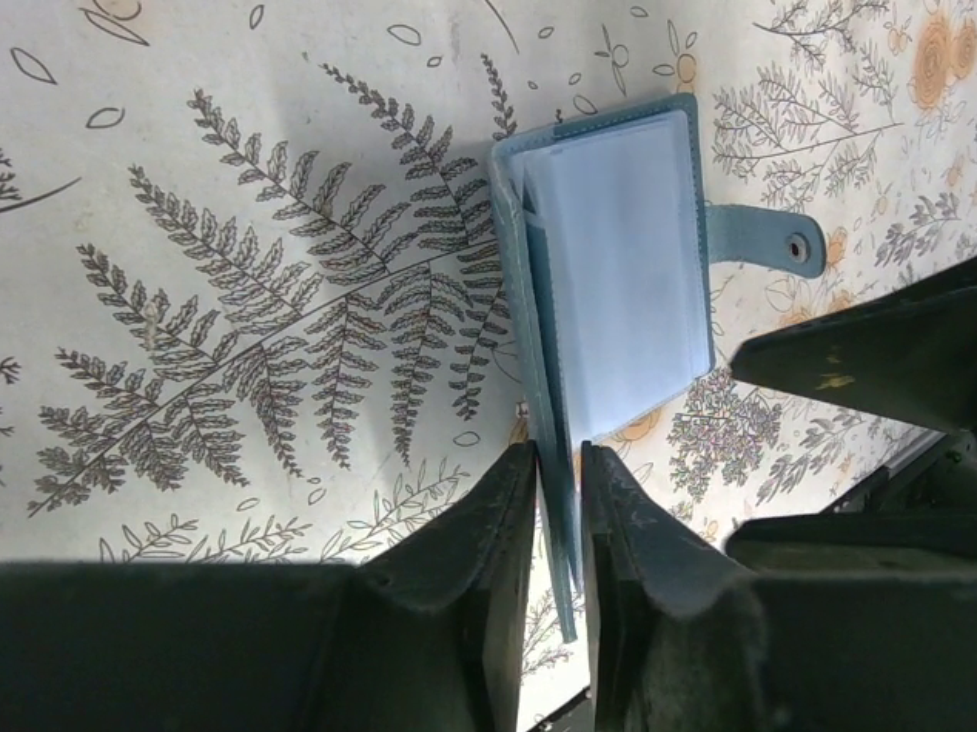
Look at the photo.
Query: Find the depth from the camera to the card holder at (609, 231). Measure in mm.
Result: 207 millimetres from the camera.
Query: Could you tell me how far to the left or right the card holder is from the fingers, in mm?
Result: 14 millimetres to the right or so.
